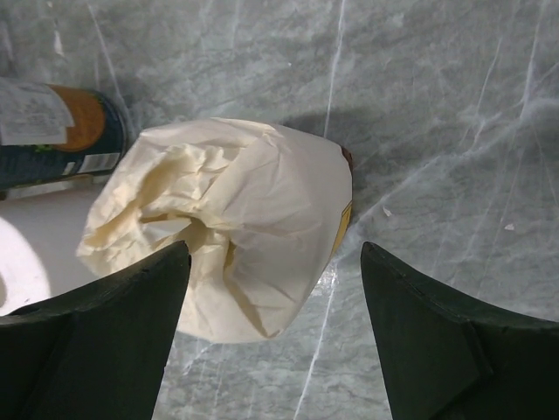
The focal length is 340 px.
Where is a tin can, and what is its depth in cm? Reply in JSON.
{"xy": [61, 133], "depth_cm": 23.2}
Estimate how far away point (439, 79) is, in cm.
21.4
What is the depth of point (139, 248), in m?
0.15
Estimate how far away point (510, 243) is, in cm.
22.2
